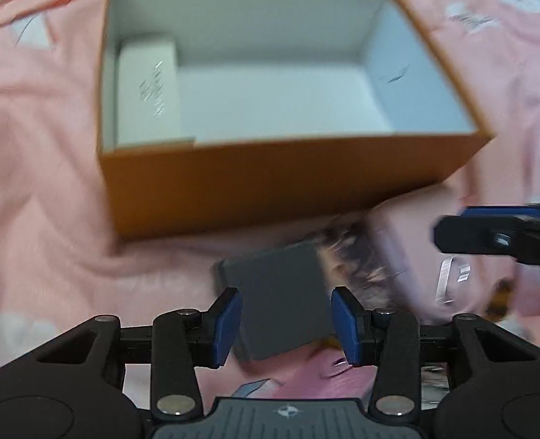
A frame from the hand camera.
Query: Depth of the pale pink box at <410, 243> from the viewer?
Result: In camera coordinates, the pale pink box at <410, 243> has a depth of 0.284 m.
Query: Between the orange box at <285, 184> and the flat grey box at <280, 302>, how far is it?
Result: The straight-line distance between the flat grey box at <280, 302> and the orange box at <285, 184> is 0.080 m.
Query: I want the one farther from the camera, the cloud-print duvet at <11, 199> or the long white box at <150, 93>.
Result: Of the cloud-print duvet at <11, 199> and the long white box at <150, 93>, the more remote from the camera is the long white box.
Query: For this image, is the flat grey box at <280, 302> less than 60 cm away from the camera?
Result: yes
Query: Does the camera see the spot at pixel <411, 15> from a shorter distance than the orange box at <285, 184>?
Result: no
